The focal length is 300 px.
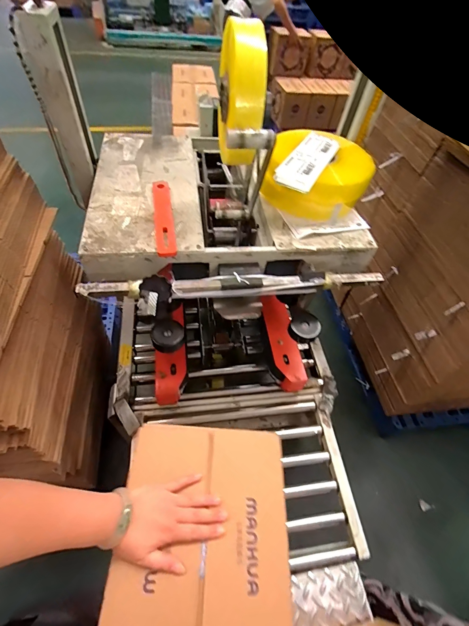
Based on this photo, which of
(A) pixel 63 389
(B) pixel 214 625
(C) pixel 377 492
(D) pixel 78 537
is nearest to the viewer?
(D) pixel 78 537

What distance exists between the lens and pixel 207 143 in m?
1.014

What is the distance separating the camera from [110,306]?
1.547 m

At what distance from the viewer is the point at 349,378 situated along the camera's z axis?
1.614 metres

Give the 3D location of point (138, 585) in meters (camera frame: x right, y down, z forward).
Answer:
(-0.136, 0.388, 0.435)

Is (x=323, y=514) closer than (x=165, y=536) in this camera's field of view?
No

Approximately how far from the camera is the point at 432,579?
1.259 meters

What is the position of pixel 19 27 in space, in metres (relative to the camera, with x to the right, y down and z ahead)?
(-0.413, -0.548, 0.585)

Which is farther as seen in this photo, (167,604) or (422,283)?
(422,283)

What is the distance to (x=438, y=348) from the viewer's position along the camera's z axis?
41.33 inches

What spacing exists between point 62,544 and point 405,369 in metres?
1.243

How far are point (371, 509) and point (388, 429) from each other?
355mm

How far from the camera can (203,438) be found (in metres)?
0.562

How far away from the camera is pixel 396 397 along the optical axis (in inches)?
50.41

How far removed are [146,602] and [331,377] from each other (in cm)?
78.7

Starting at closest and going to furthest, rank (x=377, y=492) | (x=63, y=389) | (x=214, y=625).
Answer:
(x=214, y=625) < (x=63, y=389) < (x=377, y=492)

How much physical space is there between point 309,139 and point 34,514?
0.940m

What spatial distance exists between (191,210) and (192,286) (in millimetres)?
211

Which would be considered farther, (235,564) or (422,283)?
(422,283)

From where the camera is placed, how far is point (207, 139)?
1.016m

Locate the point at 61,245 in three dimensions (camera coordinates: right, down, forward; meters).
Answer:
(-0.555, -0.216, 0.974)

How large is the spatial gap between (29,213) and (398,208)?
127.2 cm

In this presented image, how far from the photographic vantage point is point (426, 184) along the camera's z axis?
1.092 metres
